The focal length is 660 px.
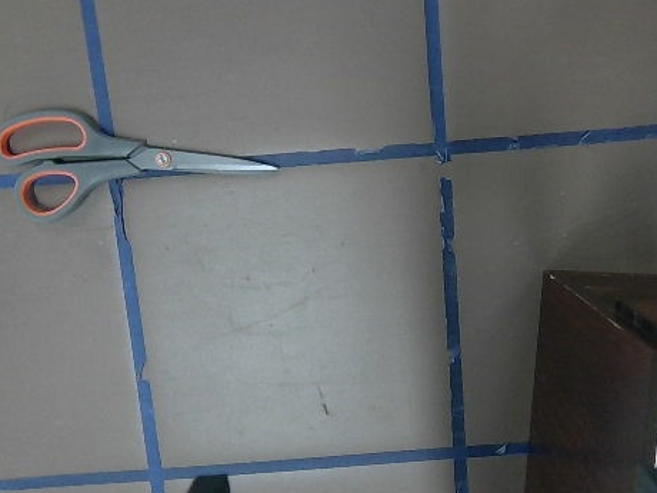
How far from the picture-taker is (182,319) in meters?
0.511

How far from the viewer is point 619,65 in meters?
0.457

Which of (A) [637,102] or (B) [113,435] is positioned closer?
(A) [637,102]

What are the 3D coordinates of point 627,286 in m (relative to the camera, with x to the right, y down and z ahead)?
(0.205, 0.028, 0.440)

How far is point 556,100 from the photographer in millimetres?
464

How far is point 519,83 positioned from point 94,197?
1.048ft

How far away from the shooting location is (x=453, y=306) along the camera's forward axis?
1.626 ft

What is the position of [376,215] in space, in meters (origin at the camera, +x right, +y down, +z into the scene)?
(0.036, -0.023, 0.487)

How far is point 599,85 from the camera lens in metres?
0.461

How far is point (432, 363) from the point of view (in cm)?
50.4

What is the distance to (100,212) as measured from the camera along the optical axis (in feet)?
1.644

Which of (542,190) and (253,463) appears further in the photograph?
(253,463)

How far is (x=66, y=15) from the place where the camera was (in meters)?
0.478

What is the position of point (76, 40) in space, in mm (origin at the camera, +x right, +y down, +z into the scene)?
(-177, -145, 480)

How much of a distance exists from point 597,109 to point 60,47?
1.263 feet

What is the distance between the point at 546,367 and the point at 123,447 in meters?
0.333

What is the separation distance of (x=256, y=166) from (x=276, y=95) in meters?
0.053

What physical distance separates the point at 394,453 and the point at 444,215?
0.193 metres

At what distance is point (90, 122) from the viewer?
0.489 m

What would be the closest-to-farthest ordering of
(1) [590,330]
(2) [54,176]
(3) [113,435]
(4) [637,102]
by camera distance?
(1) [590,330] → (4) [637,102] → (2) [54,176] → (3) [113,435]

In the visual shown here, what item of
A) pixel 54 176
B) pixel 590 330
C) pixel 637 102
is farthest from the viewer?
pixel 54 176

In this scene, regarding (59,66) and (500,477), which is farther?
(500,477)

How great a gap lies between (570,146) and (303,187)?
0.197 meters
